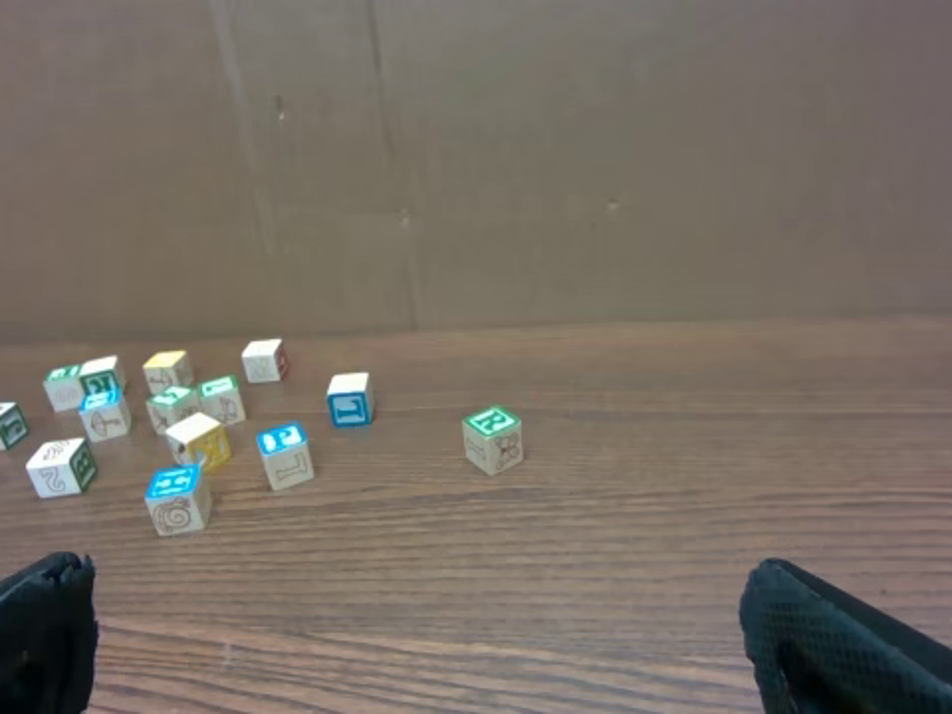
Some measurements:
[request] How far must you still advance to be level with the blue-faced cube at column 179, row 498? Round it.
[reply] The blue-faced cube at column 179, row 498: 25 centimeters.
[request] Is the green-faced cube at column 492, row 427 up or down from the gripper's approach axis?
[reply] It's down in the gripper's frame.
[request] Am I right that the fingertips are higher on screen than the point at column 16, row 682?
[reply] Yes.
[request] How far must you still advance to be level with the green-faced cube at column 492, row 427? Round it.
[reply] The green-faced cube at column 492, row 427: 29 centimeters.
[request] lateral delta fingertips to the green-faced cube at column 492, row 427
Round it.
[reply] Something like 3 centimeters right.
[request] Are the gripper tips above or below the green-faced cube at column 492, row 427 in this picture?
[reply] In the picture, the gripper tips are below the green-faced cube at column 492, row 427.
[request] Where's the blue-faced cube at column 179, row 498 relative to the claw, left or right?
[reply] The answer is left.
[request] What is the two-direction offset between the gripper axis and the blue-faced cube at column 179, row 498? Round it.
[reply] Go 16 centimeters left and 17 centimeters down.
